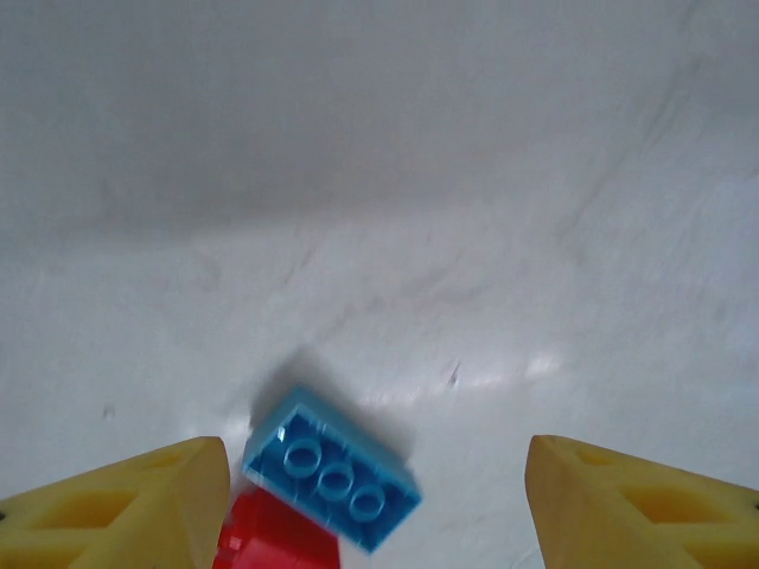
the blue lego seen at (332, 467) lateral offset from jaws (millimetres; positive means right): -15
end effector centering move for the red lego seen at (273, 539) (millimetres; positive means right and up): -37, -84
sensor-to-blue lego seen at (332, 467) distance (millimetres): 171
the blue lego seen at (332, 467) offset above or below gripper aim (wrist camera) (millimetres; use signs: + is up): -62
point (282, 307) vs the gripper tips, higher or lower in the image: higher
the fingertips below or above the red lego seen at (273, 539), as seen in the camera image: above
